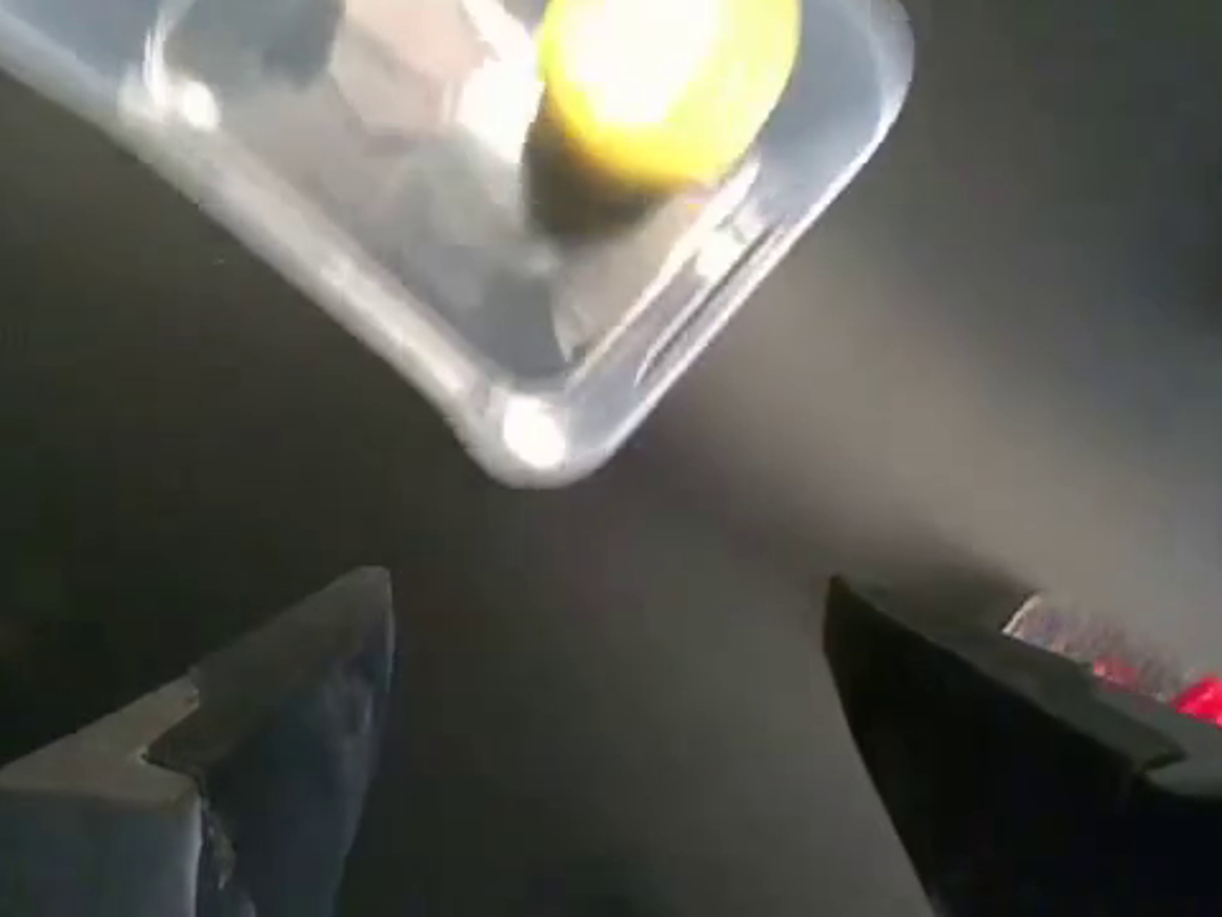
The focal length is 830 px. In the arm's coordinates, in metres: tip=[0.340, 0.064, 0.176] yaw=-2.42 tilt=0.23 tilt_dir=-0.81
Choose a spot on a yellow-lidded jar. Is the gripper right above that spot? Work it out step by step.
Yellow-lidded jar: pixel (663, 67)
Spot straight below the gripper: (570, 447)
Gap right in the image: about 0.014 m
Gap up in the image: about 0.087 m
Image right, in the arm's axes = (cos(yaw), sin(yaw)) = (cos(-2.42), sin(-2.42)) = (-0.751, -0.661)
Image up, in the arm's axes = (-sin(yaw), cos(yaw)) = (0.661, -0.751)
Move = gap right * image right + gap up * image up = 0.014 * (-0.751, -0.661) + 0.087 * (0.661, -0.751) = (0.047, -0.075) m
Target = tip + move = (0.340, 0.064) + (0.047, -0.075) = (0.387, -0.011) m
Length of the move = sqrt(0.047^2 + (-0.075)^2) = 0.089 m
Lined up (within 0.02 m)? 0.089 >= 0.02, so no
